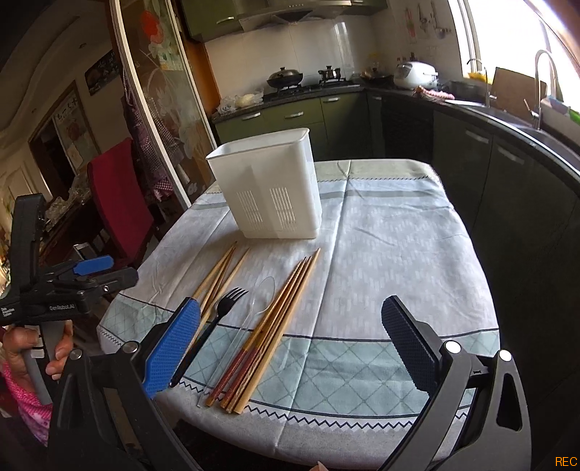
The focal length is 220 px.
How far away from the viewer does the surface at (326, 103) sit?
152.1 centimeters
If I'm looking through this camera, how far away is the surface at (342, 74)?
174.6 centimeters
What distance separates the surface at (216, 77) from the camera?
170.8 centimeters
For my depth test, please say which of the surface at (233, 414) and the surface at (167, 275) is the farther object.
the surface at (167, 275)
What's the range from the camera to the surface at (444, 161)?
83.6 centimeters
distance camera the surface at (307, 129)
27.0 centimeters
